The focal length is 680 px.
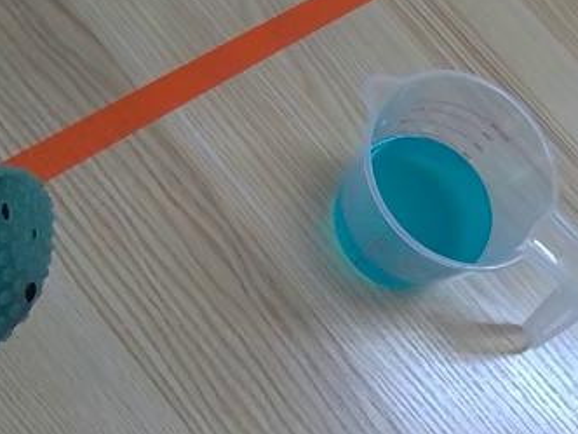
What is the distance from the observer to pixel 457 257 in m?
0.34

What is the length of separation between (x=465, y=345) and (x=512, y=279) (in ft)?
0.16

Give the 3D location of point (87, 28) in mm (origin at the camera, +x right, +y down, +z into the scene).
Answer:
(-107, -102, 381)

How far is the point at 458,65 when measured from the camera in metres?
0.41

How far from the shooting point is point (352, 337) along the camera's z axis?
0.35m

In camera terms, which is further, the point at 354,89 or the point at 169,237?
the point at 354,89

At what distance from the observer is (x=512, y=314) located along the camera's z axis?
1.189 ft

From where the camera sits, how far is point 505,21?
16.91 inches

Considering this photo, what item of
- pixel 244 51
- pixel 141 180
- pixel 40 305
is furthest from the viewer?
pixel 244 51

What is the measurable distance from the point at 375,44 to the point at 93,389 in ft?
0.80

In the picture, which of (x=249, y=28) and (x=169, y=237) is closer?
(x=169, y=237)

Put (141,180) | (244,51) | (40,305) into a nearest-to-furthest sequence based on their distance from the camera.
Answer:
(40,305) → (141,180) → (244,51)

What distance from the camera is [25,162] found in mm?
351

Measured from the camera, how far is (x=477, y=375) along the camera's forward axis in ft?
1.15

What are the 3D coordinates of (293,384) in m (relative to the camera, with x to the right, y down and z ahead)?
(0.003, 0.080, 0.336)

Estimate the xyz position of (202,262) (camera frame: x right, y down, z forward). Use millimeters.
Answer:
(-41, 22, 348)

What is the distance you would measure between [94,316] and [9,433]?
0.06 m

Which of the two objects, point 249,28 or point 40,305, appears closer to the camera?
point 40,305

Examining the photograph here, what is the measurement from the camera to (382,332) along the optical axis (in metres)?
0.35

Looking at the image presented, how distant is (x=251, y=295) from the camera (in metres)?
0.35

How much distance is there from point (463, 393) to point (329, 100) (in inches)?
6.94

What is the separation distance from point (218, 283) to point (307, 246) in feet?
0.16

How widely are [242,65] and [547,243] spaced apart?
19.5 cm
